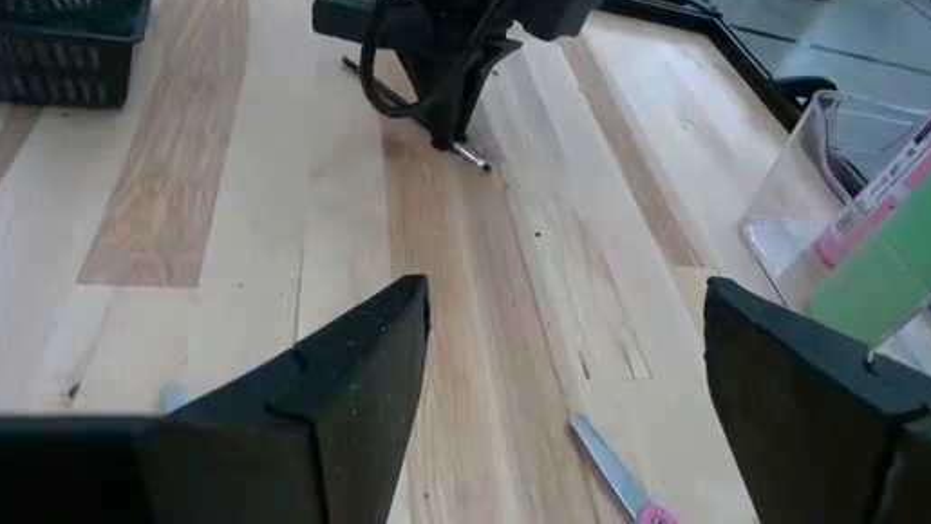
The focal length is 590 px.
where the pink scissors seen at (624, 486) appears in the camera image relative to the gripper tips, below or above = below
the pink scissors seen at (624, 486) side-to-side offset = 4.0 cm right
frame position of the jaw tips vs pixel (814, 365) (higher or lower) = higher
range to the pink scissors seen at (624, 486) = 25.2 cm
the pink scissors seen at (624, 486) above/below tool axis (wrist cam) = 14.8 cm down
